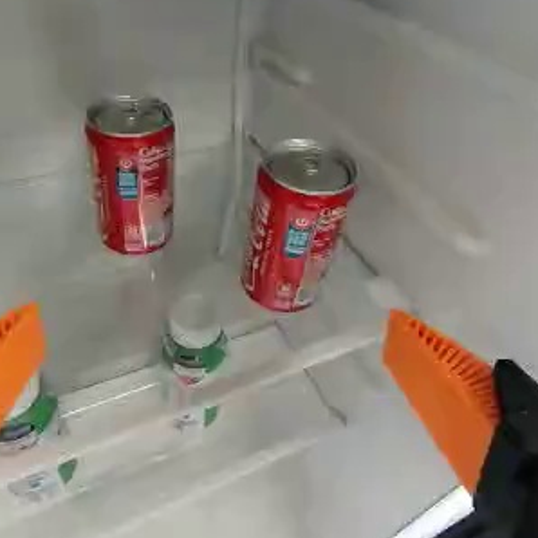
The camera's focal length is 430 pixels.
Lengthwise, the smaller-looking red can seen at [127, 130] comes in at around 4 inches.
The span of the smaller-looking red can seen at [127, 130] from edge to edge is 2 inches.
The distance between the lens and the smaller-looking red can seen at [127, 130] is 10 inches.
